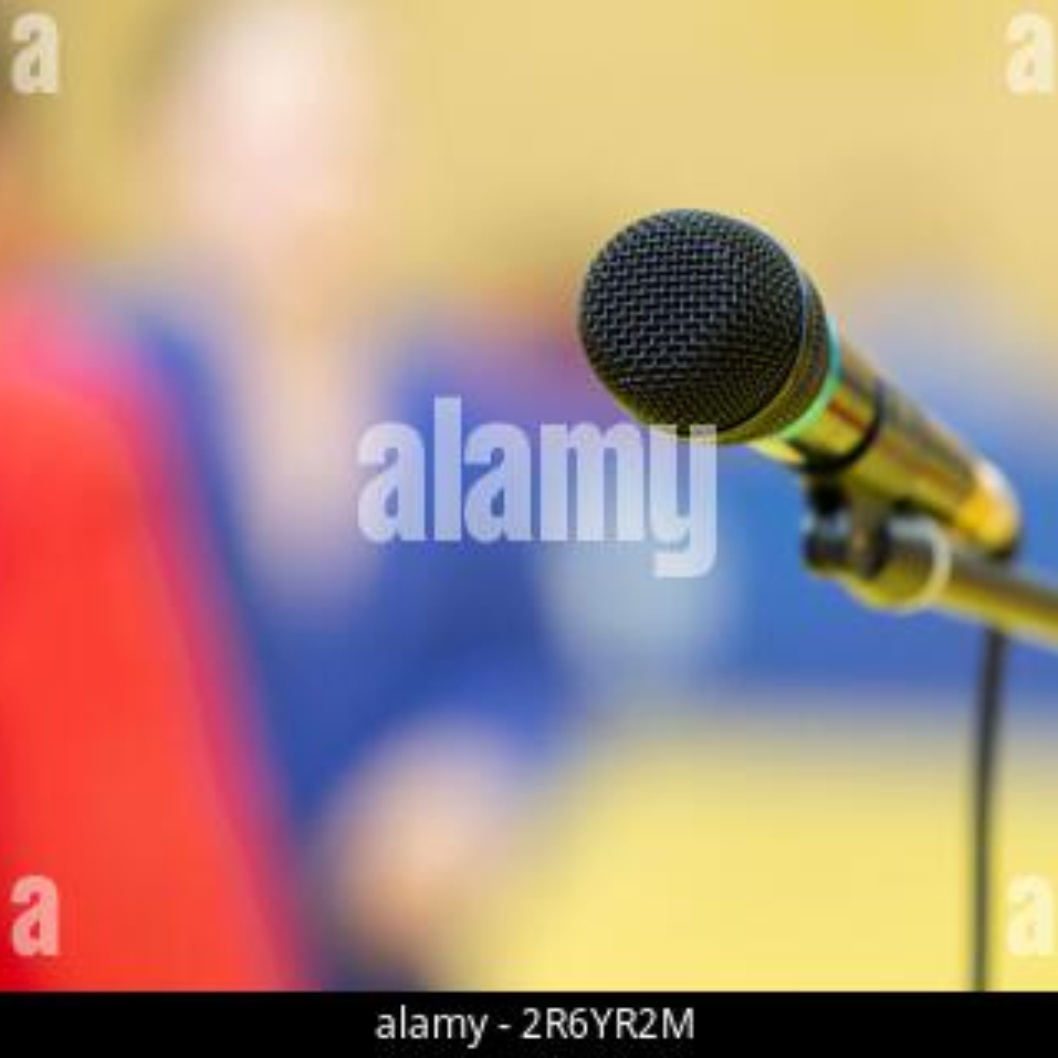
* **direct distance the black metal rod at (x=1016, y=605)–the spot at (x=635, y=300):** 0.170 meters.
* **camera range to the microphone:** 0.586 meters.
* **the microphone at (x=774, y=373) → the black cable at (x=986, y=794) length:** 0.260 meters.
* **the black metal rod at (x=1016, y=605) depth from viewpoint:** 0.713 meters.
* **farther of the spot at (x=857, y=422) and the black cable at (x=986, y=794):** The black cable at (x=986, y=794).
